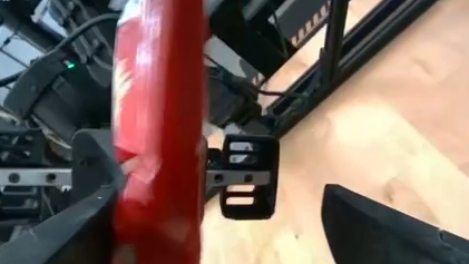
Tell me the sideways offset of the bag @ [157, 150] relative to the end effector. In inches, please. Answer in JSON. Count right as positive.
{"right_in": -0.8}

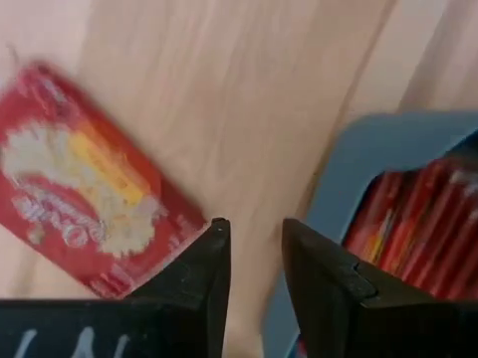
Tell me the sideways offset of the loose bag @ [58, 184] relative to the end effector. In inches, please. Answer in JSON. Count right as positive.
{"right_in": -5.2}

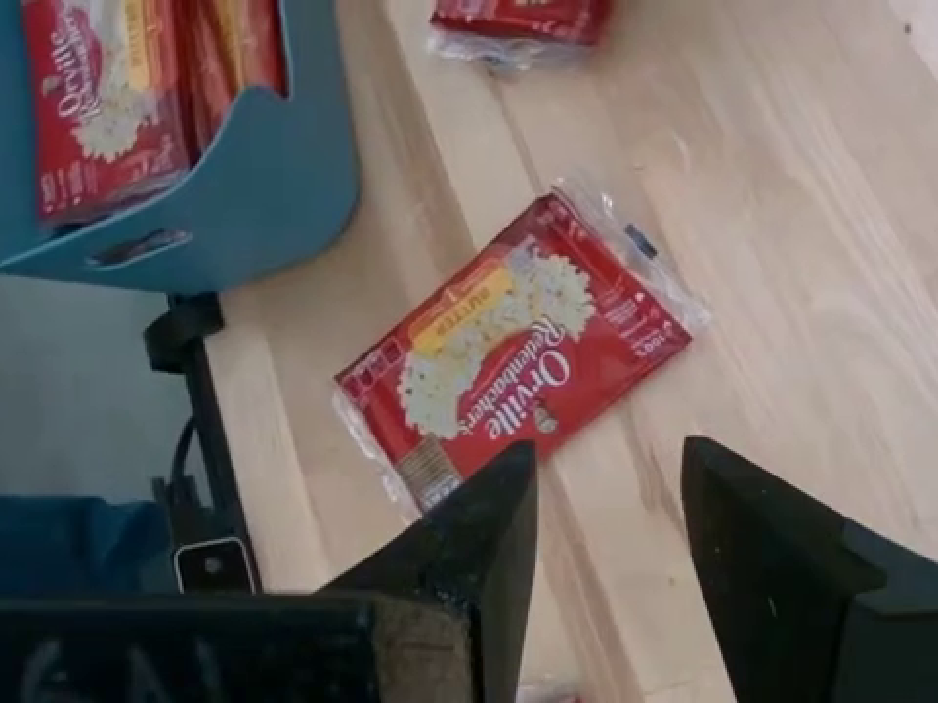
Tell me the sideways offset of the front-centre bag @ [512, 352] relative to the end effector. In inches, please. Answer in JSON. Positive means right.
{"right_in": -1.1}

